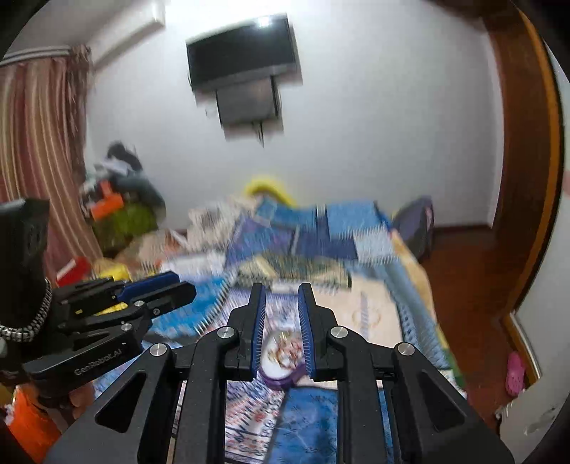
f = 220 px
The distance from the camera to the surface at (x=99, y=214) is 123.1 cm.
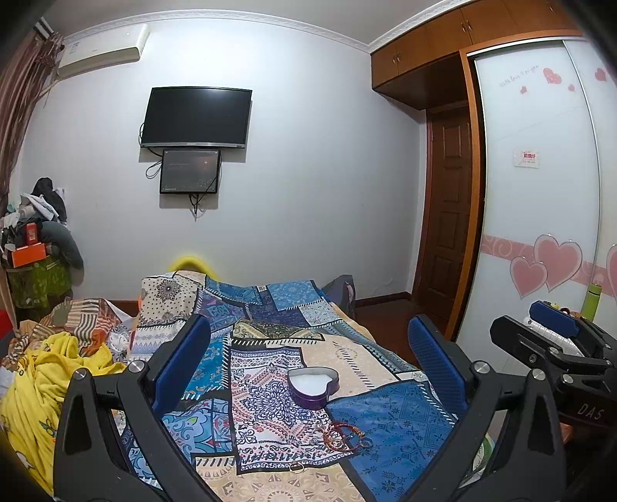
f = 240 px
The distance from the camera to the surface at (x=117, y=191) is 118.1 cm.
